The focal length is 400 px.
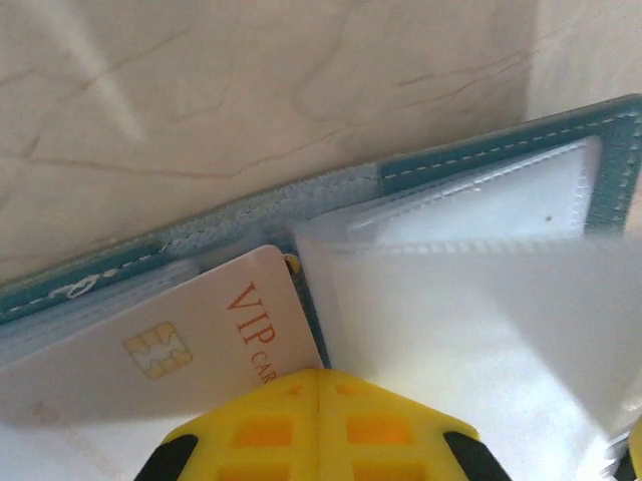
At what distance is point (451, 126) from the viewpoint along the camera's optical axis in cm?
8.4

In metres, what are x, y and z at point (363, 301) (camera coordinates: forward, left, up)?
(0.084, -0.010, -0.013)

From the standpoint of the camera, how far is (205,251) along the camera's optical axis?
0.239ft

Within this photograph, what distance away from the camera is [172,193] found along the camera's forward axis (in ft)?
0.23

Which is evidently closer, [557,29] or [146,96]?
[146,96]

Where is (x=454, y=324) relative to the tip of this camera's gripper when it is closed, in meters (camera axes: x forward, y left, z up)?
(0.005, -0.034, 0.015)

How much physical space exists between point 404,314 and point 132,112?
0.07 metres

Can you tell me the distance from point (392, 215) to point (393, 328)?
0.03 metres

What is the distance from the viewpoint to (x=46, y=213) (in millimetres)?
63

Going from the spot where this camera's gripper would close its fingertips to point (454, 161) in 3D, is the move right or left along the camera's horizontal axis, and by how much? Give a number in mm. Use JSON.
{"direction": "right", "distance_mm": 28}

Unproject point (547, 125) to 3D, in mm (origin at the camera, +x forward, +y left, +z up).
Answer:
(89, -53, 27)

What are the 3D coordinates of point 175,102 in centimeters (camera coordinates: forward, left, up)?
(6.2, 2.2, 2.2)

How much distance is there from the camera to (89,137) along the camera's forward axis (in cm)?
6.0

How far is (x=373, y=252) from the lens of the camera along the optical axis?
0.08 meters

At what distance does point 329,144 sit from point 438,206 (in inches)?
1.04

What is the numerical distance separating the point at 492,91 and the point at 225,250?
0.213ft

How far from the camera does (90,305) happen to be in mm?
68

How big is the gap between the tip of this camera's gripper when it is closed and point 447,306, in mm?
37

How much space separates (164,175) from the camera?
0.219 feet

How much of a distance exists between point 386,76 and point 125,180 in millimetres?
50

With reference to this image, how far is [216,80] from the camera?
6.3 cm

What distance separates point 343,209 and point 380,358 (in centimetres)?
3.8

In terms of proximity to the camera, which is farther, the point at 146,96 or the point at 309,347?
the point at 309,347
